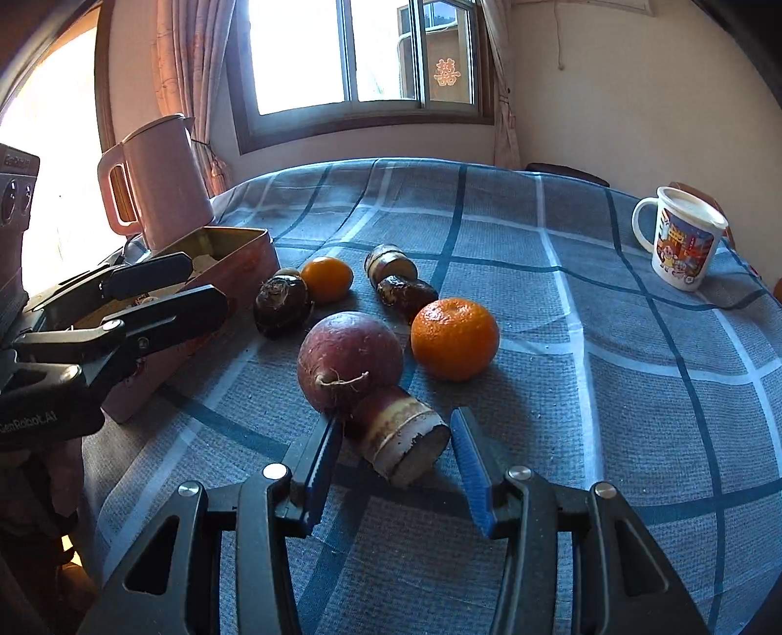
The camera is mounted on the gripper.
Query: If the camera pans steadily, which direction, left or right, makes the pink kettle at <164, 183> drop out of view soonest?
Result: right
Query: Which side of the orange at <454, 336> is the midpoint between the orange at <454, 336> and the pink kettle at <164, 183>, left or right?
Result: left
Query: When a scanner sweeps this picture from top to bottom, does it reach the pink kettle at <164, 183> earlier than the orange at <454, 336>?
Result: yes
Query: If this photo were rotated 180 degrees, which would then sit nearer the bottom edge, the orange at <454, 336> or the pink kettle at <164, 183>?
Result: the pink kettle
